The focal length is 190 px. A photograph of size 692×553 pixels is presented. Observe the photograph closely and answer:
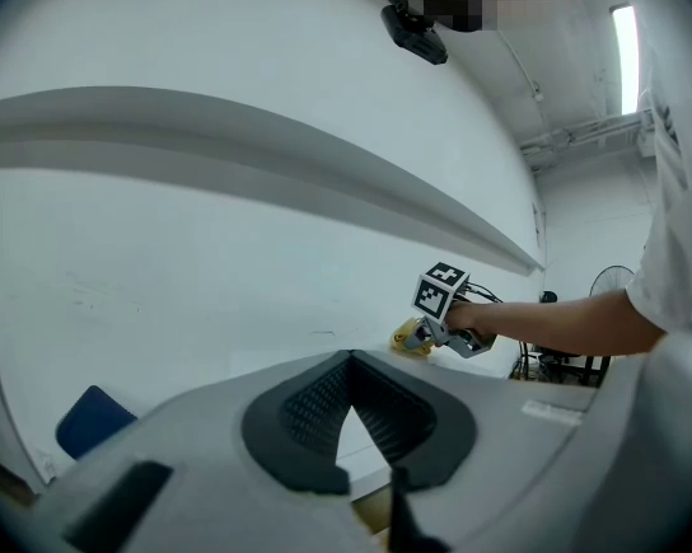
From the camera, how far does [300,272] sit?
20.64 inches

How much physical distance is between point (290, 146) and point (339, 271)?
15.10 inches

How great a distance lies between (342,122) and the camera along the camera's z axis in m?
0.391

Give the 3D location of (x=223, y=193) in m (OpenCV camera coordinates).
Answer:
(-0.315, -0.208, 0.414)

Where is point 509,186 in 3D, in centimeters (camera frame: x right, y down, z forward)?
(122.5, -64.9, 108.2)

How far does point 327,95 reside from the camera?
1.196 ft

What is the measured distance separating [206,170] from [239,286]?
0.317 m

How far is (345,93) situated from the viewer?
0.389 m

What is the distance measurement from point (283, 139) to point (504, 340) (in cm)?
200.5

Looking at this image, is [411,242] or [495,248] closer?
[411,242]

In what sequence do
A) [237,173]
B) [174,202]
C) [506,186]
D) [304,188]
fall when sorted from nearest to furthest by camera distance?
[174,202] → [237,173] → [304,188] → [506,186]

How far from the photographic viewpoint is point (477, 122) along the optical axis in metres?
0.858

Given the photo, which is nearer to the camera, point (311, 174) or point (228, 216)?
point (228, 216)

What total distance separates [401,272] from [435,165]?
0.412 m

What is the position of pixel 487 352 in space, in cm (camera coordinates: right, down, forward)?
(101.0, 56.3, 116.1)

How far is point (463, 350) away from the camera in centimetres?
29.3

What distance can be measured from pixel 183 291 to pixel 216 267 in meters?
0.101

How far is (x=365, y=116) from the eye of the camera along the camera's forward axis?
1.392 feet

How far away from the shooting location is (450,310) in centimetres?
31.0

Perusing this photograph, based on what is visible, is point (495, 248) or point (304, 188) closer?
point (304, 188)

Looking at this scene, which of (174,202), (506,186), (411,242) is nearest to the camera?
(174,202)

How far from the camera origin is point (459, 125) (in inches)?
28.02

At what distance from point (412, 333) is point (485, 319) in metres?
0.137
